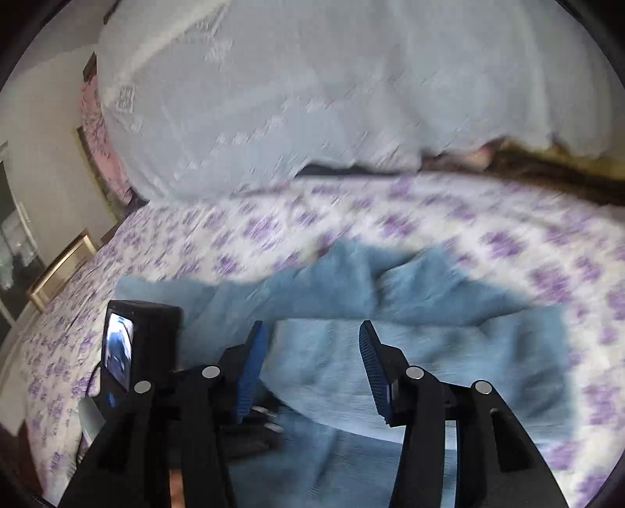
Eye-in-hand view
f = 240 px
Query: What's the spatial distance between point (251, 130) and point (287, 175) (centimeters)? Leave out the unit.
Result: 15.8
Query: If you measured from the camera, would point (202, 337) or point (178, 123) be closer?
Result: point (202, 337)
Query: Distance of point (152, 140) from the lens (centimeters)? Leave out the unit.
Result: 62.3
Query: Range to point (287, 175) (centimeters)? Leave out the unit.
Result: 59.3
Query: How far away from the viewer does point (409, 226) sit (centimeters)? Leave out the unit.
Result: 31.5
Query: What's the distance to point (251, 130) from the camera position (centimeters)? Leave out the unit.
Result: 53.5
Query: Work out how far point (345, 169) is from the camera's viewpoint. In centimeters, please. Leave out the unit.
Result: 52.6
